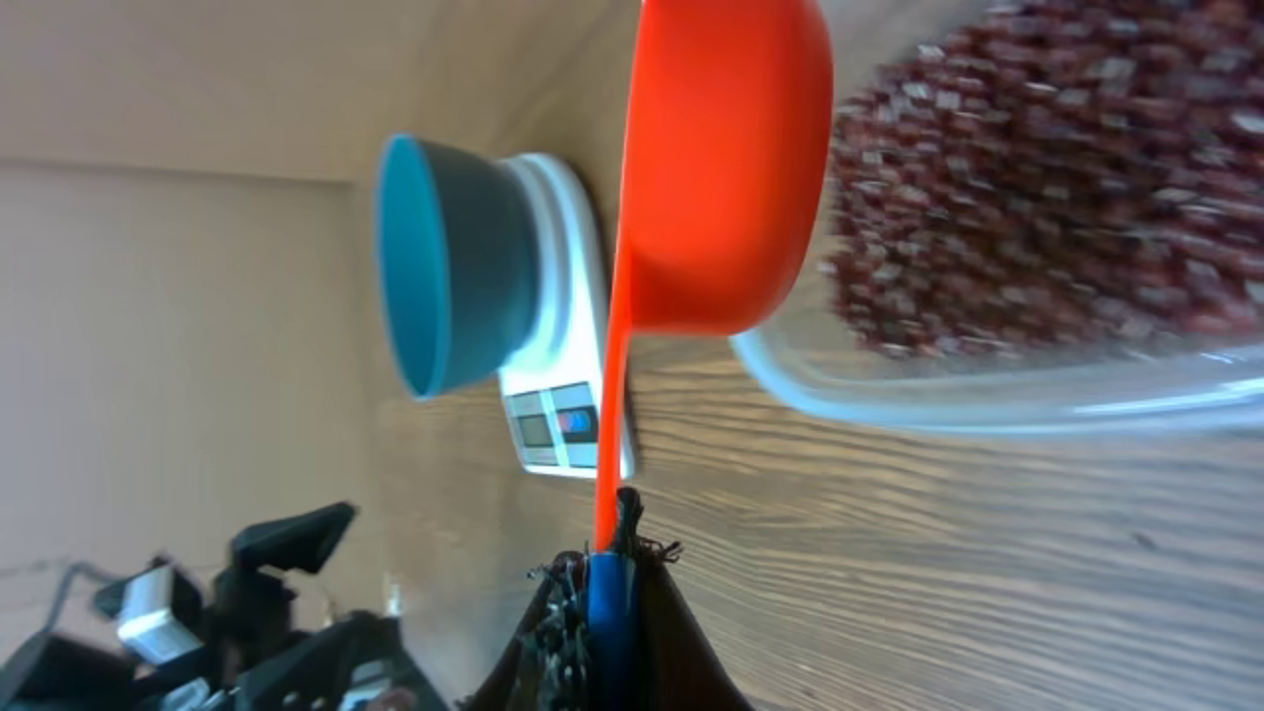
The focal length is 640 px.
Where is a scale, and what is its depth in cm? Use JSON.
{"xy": [550, 372], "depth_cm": 42.8}
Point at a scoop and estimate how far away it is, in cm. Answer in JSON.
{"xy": [725, 145], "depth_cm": 9.7}
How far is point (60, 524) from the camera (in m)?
0.90
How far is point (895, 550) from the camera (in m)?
0.24
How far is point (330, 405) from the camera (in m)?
1.08
